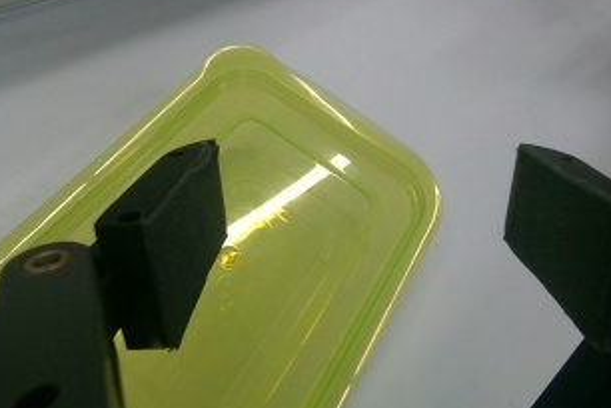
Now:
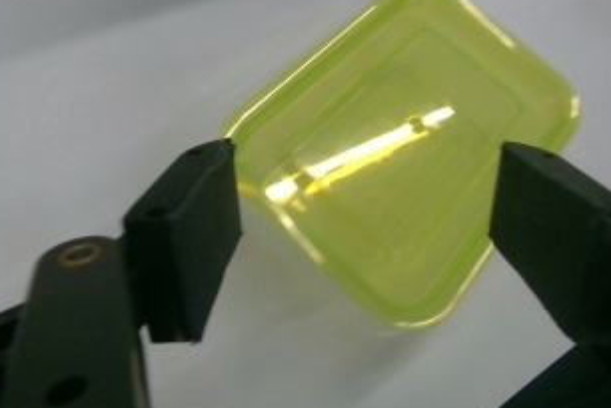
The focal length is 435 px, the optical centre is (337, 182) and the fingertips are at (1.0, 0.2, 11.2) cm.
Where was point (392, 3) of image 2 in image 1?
[203, 88]
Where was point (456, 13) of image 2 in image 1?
[283, 92]
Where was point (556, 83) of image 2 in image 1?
[409, 167]
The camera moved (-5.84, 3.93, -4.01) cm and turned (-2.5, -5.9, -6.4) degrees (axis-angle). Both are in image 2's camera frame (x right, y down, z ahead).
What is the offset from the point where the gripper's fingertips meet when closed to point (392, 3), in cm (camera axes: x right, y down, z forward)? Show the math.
Match in image 1: (203, 88)
Lens distortion: small
Without the rotation = (203, 88) rotated by (2.5, 5.9, 6.4) degrees = (262, 59)
Disparity in x = 262 − 392 = -130 px
Pixels from centre = 262 − 337 = -75 px
Depth = (focal length × move right − pixels from centre × move ahead) ÷ disparity = (435 × (-5.84) − (-75) × (-4.01)) ÷ (-130) = (-2540.4 − 300.75) ÷ (-130) = -2841.15 ÷ (-130) = 21.9 cm
Right of the camera = (x − centre x) × depth ÷ focal length = (392 − 337) × 21.9 ÷ 435 = 2.8 cm
Down from the camera = (y − centre y) × depth ÷ focal length = (3 − 182) × 21.9 ÷ 435 = -9.0 cm
Offset = (right, down, depth) − fingertips = (2.8, -9.0, 21.9) − (1.0, 0.2, 11.2) = (1.8, -9.2, 10.7) cm
If I closed now, would that point be between the fingertips? no
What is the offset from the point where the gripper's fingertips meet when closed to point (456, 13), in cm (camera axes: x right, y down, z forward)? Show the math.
Match in image 1: (283, 92)
Lens distortion: small
Without the rotation = (283, 92) rotated by (2.5, 5.9, 6.4) degrees = (339, 70)
Disparity in x = 339 − 456 = -117 px
Pixels from centre = 339 − 337 = 2 px
Depth = (focal length × move right − pixels from centre × move ahead) ÷ disparity = (435 × (-5.84) − 2 × (-4.01)) ÷ (-117) = (-2540.4 − (-8.02)) ÷ (-117) = -2532.38 ÷ (-117) = 21.6 cm
Right of the camera = (x − centre x) × depth ÷ focal length = (456 − 337) × 21.6 ÷ 435 = 5.9 cm
Down from the camera = (y − centre y) × depth ÷ focal length = (13 − 182) × 21.6 ÷ 435 = -8.4 cm
Offset = (right, down, depth) − fingertips = (5.9, -8.4, 21.6) − (1.0, 0.2, 11.2) = (4.9, -8.6, 10.4) cm
If I closed now, would that point be between the fingertips? no
